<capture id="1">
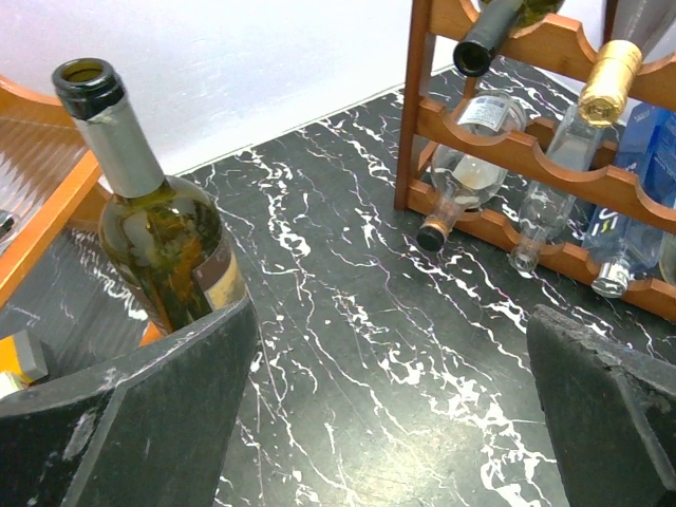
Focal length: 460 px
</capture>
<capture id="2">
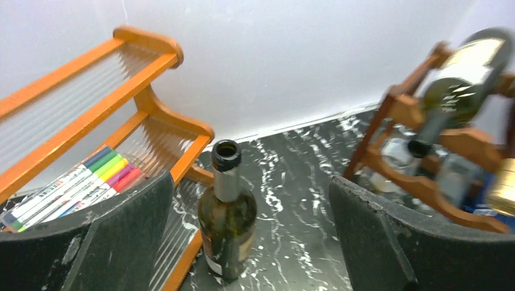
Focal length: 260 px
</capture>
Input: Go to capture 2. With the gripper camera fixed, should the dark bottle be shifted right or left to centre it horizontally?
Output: left
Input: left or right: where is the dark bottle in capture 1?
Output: right
